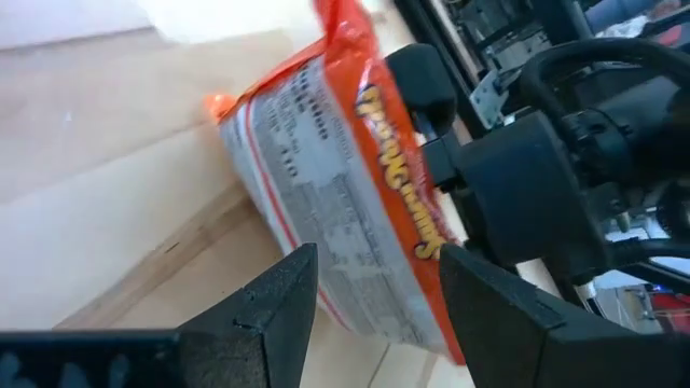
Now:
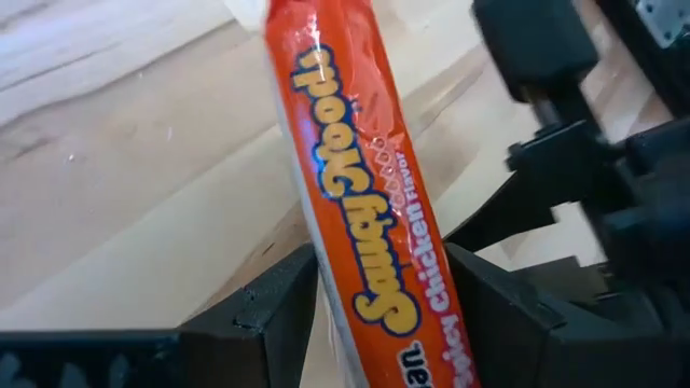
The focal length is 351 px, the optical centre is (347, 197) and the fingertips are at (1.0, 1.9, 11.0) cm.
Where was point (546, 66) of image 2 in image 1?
[424, 99]
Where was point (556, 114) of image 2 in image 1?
[434, 133]
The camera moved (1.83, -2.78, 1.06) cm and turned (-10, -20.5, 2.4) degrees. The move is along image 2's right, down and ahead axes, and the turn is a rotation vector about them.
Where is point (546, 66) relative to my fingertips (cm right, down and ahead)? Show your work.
In image 1: (424, 99)
Lens distortion: small
With the camera's turn undone = (424, 99) rotated by (10, 20.5, -2.4) degrees = (580, -2)
Shift in y = -2 - 66 = -68 px
Pixels from centre = -2 - 197 = -199 px
Depth = (focal length * move down - pixels from centre * move ahead) / shift = (351 * (-2.78) - (-199) * 1.06) / (-68) = (-975.78 - (-210.94)) / (-68) = -764.84 / (-68) = 11.2 cm
Right of the camera = (x - centre x) * depth / focal length = (546 - 347) * 11.2 / 351 = 6.3 cm
Down from the camera = (y - centre y) * depth / focal length = (66 - 197) * 11.2 / 351 = -4.2 cm
From the fingertips = (right, down, depth) - fingertips = (6.3, -4.2, 11.2) - (1.0, 1.9, 11.0) = (5.3, -6.1, 0.2) cm
Is that point where the fingertips would close? no
